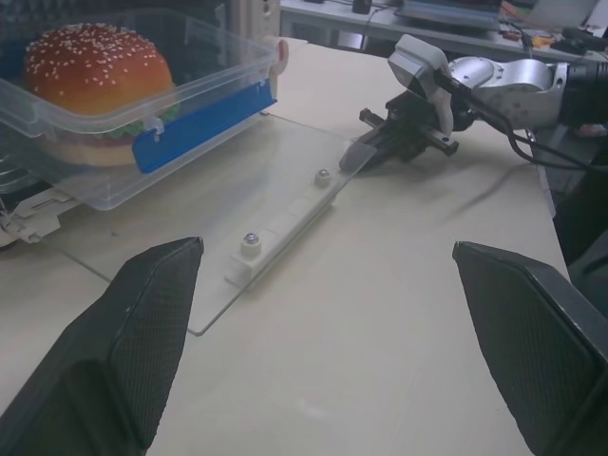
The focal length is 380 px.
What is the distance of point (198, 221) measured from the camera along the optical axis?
0.921 ft

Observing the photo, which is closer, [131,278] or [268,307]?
[131,278]

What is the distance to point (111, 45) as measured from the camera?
0.235m

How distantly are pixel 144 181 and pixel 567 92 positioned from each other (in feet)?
1.275

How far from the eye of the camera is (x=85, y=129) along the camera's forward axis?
0.191m

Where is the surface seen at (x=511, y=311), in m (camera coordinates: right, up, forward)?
(0.042, -0.016, 0.075)

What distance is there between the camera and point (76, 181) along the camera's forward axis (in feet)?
0.733

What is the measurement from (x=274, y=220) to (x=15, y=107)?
0.554ft

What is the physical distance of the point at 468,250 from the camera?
9.4cm

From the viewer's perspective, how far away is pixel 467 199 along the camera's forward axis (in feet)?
1.135

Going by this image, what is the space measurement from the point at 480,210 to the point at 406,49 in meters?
0.158

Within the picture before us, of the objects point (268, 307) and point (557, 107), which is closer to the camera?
point (268, 307)

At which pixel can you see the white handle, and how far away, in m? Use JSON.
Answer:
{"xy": [284, 228], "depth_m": 0.282}

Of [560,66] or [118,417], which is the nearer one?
[118,417]

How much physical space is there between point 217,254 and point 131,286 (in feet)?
0.620

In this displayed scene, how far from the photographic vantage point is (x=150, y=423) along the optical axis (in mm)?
67

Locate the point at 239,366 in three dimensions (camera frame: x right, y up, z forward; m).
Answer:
(-0.034, -0.072, 0.195)

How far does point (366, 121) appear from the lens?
0.408 metres
